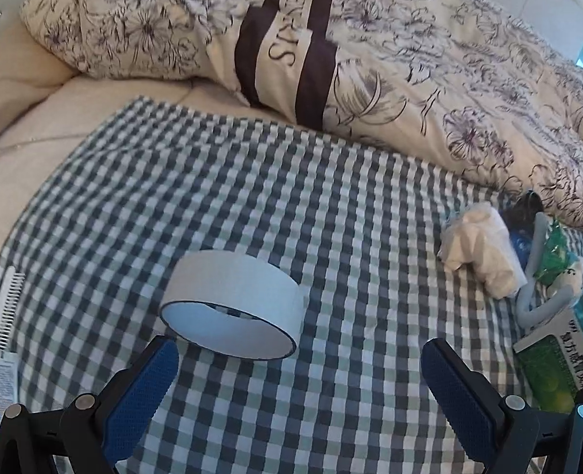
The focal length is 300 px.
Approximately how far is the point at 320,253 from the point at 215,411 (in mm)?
149

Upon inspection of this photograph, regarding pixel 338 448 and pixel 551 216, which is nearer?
pixel 338 448

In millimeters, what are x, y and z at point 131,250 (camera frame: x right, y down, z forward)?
(-130, 10, 217)

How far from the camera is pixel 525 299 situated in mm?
235

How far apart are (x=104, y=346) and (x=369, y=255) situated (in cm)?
22.6

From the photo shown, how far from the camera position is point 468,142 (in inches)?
12.19

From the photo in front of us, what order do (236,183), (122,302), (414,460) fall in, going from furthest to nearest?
(236,183), (122,302), (414,460)

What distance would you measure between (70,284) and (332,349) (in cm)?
21.1

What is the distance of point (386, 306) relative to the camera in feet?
0.739

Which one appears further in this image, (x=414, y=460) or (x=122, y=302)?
(x=122, y=302)

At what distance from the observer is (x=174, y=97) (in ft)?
1.280

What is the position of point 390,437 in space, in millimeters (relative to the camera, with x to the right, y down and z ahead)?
(67, 135, 160)

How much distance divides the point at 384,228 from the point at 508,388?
0.637ft

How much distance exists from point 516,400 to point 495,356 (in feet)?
0.631

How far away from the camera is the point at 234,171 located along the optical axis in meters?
0.289

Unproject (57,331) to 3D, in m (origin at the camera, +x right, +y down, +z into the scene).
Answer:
(-0.176, 0.067, 0.162)

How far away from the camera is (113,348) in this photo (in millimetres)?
169

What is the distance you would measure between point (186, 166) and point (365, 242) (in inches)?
7.47

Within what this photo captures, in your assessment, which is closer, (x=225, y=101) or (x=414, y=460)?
(x=414, y=460)

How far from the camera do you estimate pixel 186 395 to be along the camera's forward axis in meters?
0.162

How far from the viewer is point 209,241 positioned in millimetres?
238

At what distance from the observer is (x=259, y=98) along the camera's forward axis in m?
0.350

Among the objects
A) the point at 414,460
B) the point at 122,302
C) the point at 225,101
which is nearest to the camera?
the point at 414,460
